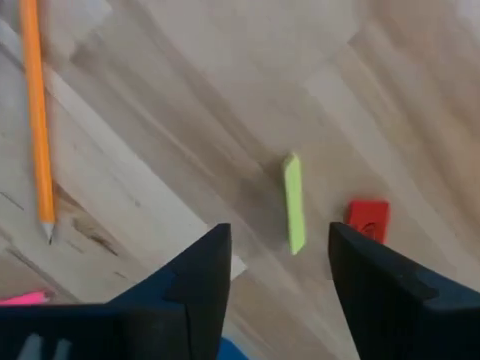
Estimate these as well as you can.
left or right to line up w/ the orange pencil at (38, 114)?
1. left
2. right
1.
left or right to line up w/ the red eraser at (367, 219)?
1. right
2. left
1.
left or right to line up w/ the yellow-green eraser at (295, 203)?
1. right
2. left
1.
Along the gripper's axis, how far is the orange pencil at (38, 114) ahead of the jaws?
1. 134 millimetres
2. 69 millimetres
2.
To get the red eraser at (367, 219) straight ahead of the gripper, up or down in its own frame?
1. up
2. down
2.
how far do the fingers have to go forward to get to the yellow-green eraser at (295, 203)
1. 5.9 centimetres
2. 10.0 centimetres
1.
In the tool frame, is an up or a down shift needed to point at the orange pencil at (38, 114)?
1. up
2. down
1.
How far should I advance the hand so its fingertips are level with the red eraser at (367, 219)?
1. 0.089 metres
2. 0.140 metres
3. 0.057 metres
3.
